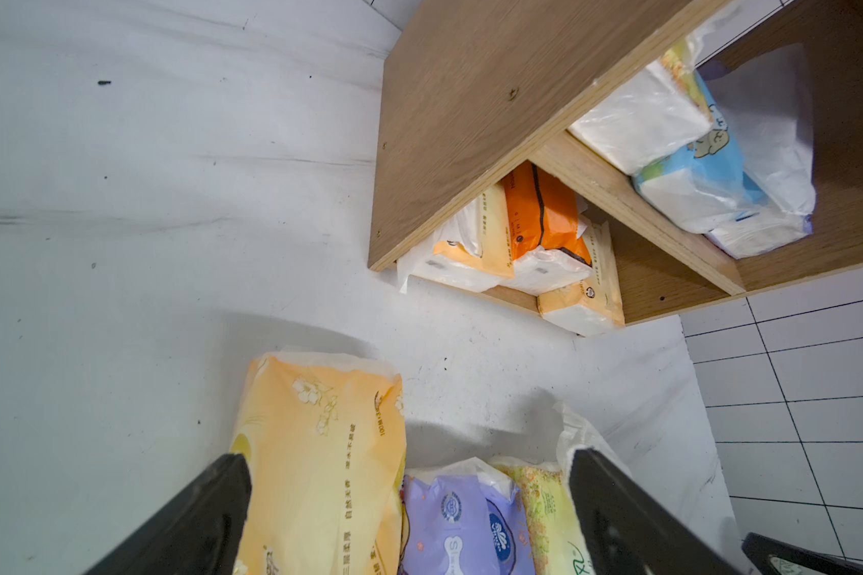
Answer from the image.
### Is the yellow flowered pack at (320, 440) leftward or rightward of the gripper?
That's left.

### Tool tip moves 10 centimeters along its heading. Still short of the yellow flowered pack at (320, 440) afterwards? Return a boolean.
False

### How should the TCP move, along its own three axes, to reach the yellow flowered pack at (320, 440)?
Go 4.0 centimeters left, 7.1 centimeters down and 6.3 centimeters forward.

